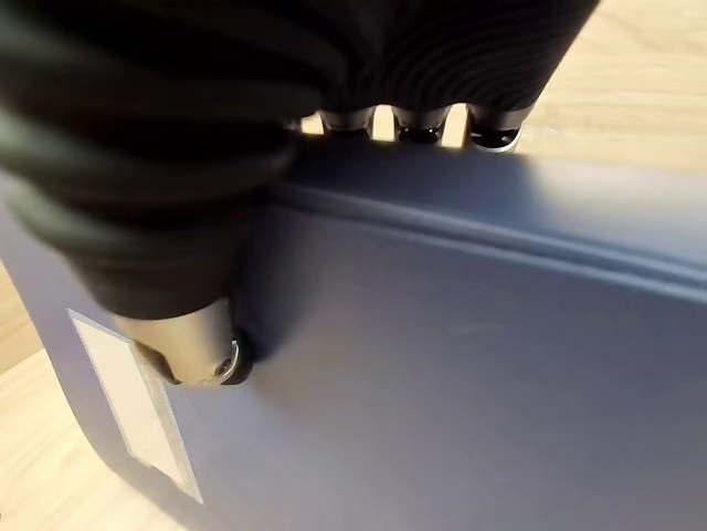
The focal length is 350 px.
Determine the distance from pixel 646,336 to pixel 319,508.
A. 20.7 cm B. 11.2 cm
B
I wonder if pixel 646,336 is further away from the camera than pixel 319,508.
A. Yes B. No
B
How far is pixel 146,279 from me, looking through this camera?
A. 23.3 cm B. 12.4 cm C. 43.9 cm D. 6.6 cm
D
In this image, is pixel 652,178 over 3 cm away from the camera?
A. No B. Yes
B
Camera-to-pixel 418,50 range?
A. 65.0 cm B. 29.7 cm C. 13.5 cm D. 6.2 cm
D
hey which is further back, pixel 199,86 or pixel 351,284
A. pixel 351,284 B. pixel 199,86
A
